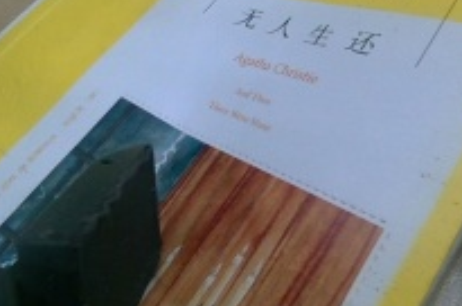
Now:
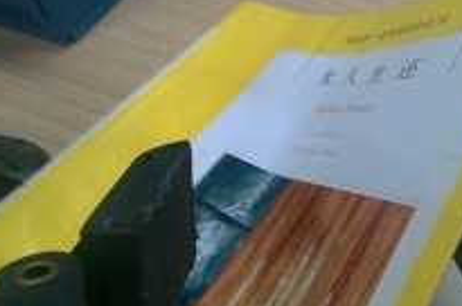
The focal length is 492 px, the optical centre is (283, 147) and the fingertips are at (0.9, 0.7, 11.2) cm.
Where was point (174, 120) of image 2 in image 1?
[57, 55]
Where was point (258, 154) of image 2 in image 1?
[163, 104]
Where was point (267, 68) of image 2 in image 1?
out of view
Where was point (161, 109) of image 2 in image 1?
[40, 41]
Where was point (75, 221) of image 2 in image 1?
out of view
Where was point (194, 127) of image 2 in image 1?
[81, 63]
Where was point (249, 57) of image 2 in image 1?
out of view
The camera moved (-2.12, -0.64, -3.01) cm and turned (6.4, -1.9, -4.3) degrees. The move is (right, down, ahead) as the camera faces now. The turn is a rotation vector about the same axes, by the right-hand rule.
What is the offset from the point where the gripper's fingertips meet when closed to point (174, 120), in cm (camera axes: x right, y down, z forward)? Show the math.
Same point in image 1: (57, 55)
Lens distortion: small
Corrected for the turn = (57, 55) rotated by (-6.4, 1.9, 4.3) degrees = (85, 96)
Disparity in x = 85 - 174 = -89 px
Pixels from centre = 85 - 283 = -198 px
Depth = (focal length * move right - pixels from centre * move ahead) / disparity = (492 * (-2.12) - (-198) * (-3.01)) / (-89) = (-1043.04 - 595.98) / (-89) = -1639.02 / (-89) = 18.4 cm
Right of the camera = (x - centre x) * depth / focal length = (174 - 283) * 18.4 / 492 = -4.1 cm
Down from the camera = (y - centre y) * depth / focal length = (120 - 147) * 18.4 / 492 = -1.0 cm
Offset = (right, down, depth) - fingertips = (-4.1, -1.0, 18.4) - (0.9, 0.7, 11.2) = (-5.0, -1.7, 7.2) cm
Between the fingers? no
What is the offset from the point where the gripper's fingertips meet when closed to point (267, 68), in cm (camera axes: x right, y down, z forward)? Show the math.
Same point in image 1: out of view, so can't triangulate
Depth ~ 19.6 cm
Right of the camera = (x - centre x) * depth / focal length = (267 - 283) * 19.6 / 492 = -0.6 cm
Down from the camera = (y - centre y) * depth / focal length = (68 - 147) * 19.6 / 492 = -3.1 cm
Offset = (right, down, depth) - fingertips = (-0.6, -3.1, 19.6) - (0.9, 0.7, 11.2) = (-1.5, -3.8, 8.4) cm
Between the fingers? no
